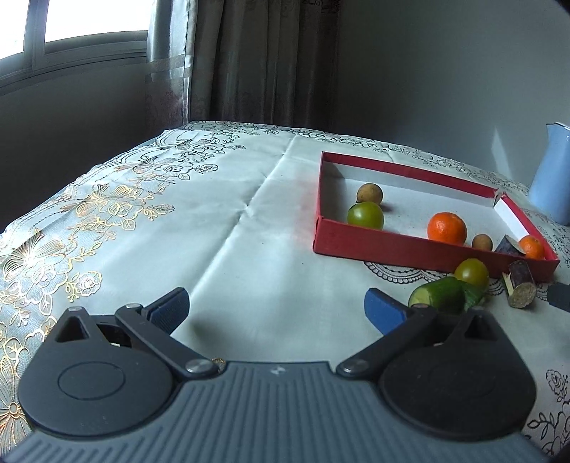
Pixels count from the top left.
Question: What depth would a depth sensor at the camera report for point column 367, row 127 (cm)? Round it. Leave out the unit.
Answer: 119

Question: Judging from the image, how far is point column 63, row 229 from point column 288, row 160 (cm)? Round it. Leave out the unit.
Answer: 33

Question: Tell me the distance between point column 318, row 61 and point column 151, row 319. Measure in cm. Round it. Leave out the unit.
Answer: 130

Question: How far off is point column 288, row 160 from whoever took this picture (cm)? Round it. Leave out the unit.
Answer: 41

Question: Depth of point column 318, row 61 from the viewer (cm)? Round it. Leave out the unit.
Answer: 107

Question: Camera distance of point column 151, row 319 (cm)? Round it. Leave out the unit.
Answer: 9

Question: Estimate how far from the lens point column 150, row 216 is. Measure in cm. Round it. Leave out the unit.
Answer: 25

